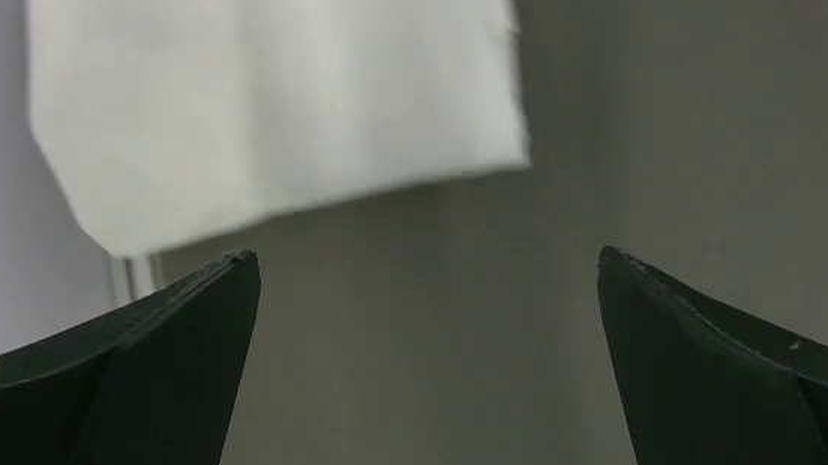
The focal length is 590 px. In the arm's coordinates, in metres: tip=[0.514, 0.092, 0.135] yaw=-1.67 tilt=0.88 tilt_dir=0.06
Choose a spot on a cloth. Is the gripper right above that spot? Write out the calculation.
Cloth: at (272, 21)
Spot straight below the gripper: (477, 229)
Gap right in the image ≈ -0.091 m
Gap up in the image ≈ 0.092 m
Image right, in the arm's axes = (cos(yaw), sin(yaw)) = (cos(-1.67), sin(-1.67)) = (-0.099, -0.995)
Image up, in the arm's axes = (-sin(yaw), cos(yaw)) = (0.995, -0.099)
Move = gap right × image right + gap up × image up = -0.091 × (-0.099, -0.995) + 0.092 × (0.995, -0.099) = (0.101, 0.081) m
Target = tip + move = (0.514, 0.092) + (0.101, 0.081) = (0.615, 0.173) m
Distance to move = √(0.101² + 0.081²) = 0.129 m
Lined up (within 0.02 m)? 0.129 ≥ 0.02, so no
